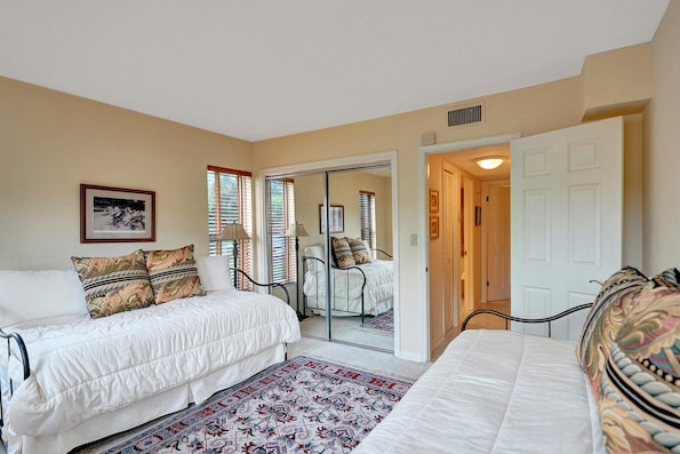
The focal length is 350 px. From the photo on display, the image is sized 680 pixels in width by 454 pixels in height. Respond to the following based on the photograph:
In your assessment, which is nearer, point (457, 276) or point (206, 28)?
point (206, 28)

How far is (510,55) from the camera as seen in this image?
2408 mm

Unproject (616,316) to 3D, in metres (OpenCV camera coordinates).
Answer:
(0.99, 0.32, 1.23)

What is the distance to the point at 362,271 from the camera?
4118mm

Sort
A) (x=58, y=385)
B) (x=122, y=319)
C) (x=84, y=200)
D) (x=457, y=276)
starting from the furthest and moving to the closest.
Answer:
(x=457, y=276)
(x=84, y=200)
(x=122, y=319)
(x=58, y=385)

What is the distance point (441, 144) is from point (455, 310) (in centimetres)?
241

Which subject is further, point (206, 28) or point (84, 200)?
point (84, 200)

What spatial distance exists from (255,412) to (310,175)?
265cm

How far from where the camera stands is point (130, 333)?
2.35 m

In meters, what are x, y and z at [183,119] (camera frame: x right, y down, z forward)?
(-1.68, -1.16, 3.79)

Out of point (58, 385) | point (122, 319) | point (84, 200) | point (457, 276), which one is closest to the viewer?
point (58, 385)

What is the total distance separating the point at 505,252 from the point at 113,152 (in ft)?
19.5

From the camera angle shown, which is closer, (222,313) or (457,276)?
(222,313)

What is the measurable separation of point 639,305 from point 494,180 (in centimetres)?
550

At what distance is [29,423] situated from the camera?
6.04 ft

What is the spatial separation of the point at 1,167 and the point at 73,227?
647 millimetres

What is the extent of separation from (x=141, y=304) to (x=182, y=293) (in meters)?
0.35

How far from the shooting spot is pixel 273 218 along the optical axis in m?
4.63

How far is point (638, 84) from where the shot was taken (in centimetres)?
224

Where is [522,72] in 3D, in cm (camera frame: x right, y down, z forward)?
(141, -119, 267)

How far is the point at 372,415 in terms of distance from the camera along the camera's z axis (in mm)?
2471

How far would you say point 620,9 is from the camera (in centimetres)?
189

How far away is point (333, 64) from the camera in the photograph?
2531 millimetres
